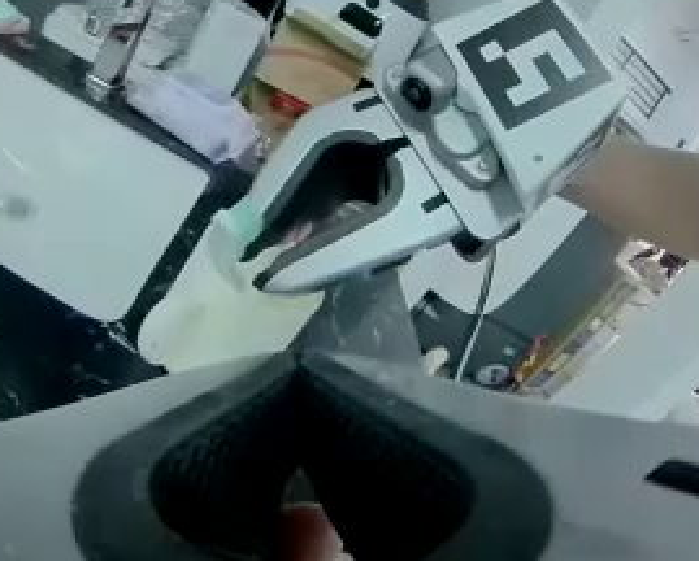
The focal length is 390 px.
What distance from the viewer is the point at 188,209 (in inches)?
15.61

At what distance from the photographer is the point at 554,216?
4.069 feet

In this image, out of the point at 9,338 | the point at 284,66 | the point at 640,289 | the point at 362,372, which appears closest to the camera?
the point at 362,372

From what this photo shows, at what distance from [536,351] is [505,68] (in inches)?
63.09

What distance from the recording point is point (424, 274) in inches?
41.73

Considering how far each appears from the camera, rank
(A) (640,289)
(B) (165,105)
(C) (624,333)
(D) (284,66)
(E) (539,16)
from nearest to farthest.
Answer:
(E) (539,16) < (B) (165,105) < (D) (284,66) < (C) (624,333) < (A) (640,289)

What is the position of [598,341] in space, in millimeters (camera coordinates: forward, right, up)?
(1531, 998, -285)

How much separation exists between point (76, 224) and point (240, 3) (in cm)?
109.1

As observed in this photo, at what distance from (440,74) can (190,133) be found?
41.0 cm

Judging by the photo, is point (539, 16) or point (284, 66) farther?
point (284, 66)

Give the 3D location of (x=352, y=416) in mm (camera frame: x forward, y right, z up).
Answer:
(96, 1, -33)

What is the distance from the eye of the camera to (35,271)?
0.747 ft

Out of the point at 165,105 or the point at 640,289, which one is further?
the point at 640,289

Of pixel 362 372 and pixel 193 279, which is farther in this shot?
pixel 193 279

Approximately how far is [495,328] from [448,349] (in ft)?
0.611

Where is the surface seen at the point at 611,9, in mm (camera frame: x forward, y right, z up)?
(669, 619, 556)

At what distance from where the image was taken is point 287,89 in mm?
1096

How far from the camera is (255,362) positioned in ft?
0.369

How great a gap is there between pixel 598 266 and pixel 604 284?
0.104 m

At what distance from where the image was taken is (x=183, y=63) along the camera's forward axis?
102.3cm

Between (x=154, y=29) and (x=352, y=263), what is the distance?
5.216ft

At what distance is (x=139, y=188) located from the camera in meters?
0.369

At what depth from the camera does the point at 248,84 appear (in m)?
1.110
